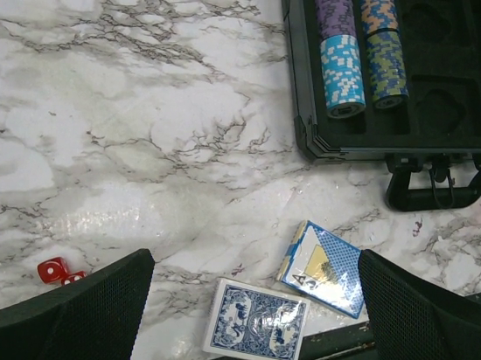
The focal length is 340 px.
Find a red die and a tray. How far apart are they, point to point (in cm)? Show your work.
Red die: at (52, 270), depth ≈ 27.1 cm
Tray: at (441, 128), depth ≈ 38.6 cm
Difference in the image plane ≈ 39.4 cm
Depth difference = 38.6 - 27.1 = 11.5 cm
Straight-line distance = √(difference in the image plane² + depth difference²) = √(39.4² + 11.5²) = 41.0 cm
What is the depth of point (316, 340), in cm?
34.9
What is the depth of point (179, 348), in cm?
30.7
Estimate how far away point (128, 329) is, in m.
0.123
